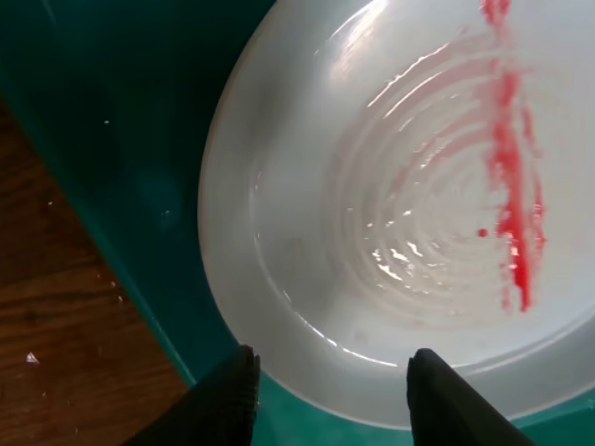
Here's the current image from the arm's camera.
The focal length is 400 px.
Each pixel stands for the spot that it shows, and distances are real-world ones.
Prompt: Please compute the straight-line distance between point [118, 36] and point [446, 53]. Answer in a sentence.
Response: Taking depth into account, point [118, 36] and point [446, 53] are 94 mm apart.

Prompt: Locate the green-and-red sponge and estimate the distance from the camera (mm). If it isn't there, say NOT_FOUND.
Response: NOT_FOUND

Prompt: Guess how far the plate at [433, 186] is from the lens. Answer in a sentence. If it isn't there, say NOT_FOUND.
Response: From where the picture was taken, the plate at [433, 186] is about 136 mm away.

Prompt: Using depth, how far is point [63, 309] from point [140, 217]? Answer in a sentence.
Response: Taking depth into account, point [63, 309] and point [140, 217] are 53 mm apart.

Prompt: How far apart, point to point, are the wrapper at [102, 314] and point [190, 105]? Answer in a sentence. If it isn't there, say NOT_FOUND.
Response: NOT_FOUND

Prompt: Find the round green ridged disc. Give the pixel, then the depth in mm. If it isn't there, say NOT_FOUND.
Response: NOT_FOUND

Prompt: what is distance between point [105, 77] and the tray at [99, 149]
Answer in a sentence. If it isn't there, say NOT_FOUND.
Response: Taking depth into account, point [105, 77] and the tray at [99, 149] are 22 mm apart.

